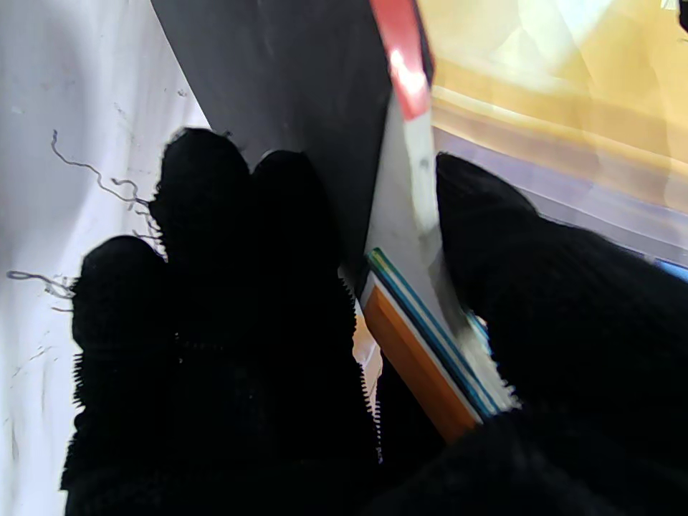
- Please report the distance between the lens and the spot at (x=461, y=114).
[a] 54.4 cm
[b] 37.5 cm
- [a] 54.4 cm
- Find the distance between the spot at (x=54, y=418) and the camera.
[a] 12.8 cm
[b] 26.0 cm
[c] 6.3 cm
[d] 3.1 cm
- [b] 26.0 cm
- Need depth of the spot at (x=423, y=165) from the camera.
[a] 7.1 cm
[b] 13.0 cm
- [a] 7.1 cm
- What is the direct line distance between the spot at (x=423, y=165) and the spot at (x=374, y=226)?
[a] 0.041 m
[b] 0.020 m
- [b] 0.020 m
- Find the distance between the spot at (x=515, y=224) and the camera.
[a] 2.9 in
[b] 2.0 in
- [a] 2.9 in
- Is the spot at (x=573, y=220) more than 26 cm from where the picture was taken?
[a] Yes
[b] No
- [a] Yes
